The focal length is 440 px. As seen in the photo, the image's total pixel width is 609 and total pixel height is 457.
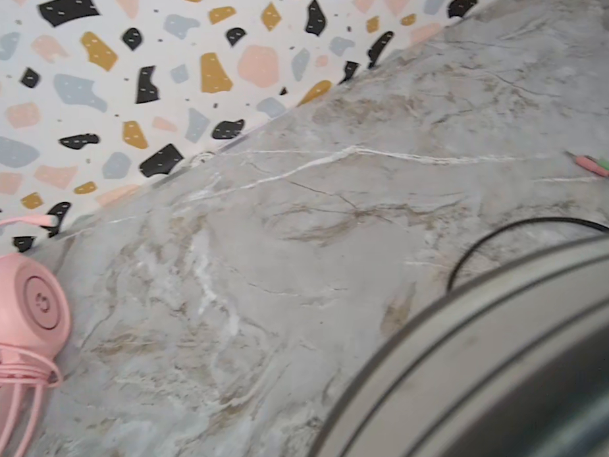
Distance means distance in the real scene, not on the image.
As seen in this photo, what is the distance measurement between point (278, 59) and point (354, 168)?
189 mm

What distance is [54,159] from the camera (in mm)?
538

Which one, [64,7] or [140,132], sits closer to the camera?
[64,7]

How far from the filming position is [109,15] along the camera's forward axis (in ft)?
1.594

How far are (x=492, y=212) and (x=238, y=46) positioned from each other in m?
0.358

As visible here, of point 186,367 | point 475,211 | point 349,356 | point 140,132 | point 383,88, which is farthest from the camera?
point 383,88

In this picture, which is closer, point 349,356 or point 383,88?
point 349,356

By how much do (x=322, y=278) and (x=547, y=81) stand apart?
368 millimetres

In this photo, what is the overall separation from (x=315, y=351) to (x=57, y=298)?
0.274m

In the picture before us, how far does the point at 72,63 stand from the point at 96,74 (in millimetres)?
26

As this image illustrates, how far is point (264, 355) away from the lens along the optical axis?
1.310 ft

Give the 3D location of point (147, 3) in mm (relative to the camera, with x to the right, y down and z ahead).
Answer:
(-170, -224, 497)

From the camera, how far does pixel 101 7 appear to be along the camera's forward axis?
47.8 cm

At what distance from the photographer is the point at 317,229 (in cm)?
47.9

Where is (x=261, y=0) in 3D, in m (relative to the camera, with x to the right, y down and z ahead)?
(-0.052, -0.254, 0.555)

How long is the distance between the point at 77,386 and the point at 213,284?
157mm

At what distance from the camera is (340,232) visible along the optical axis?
0.471m

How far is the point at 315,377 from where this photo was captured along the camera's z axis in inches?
14.83

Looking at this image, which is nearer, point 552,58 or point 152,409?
point 152,409

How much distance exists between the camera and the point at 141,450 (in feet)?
1.208

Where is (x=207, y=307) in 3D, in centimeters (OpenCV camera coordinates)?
(-9.9, 7.7, 44.5)

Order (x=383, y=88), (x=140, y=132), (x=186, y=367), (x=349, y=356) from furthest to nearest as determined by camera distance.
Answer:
(x=383, y=88), (x=140, y=132), (x=186, y=367), (x=349, y=356)

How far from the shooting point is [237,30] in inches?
22.08
